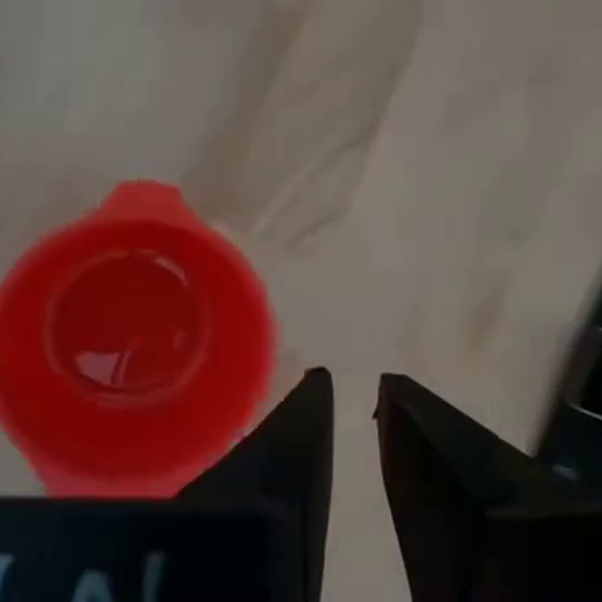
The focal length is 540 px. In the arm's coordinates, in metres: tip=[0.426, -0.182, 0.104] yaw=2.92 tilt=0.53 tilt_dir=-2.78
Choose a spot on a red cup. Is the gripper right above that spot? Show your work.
Red cup: at (116, 357)
Where the gripper would land: (267, 361)
Error right in the image ≈ -0.038 m
Error up in the image ≈ -0.001 m
Image right, in the arm's axes = (cos(yaw), sin(yaw)) = (cos(2.92), sin(2.92)) = (-0.976, 0.220)
Image up, in the arm's axes = (-sin(yaw), cos(yaw)) = (-0.220, -0.976)
Move = error right * image right + error up * image up = -0.038 * (-0.976, 0.220) + (-0.001) * (-0.220, -0.976) = (0.037, -0.007) m
Target = tip + move = (0.426, -0.182) + (0.037, -0.007) = (0.463, -0.189) m
Distance to move = sqrt(0.037^2 + (-0.007)^2) = 0.038 m
Lined up (within 0.02 m)? 0.038 >= 0.02, so no
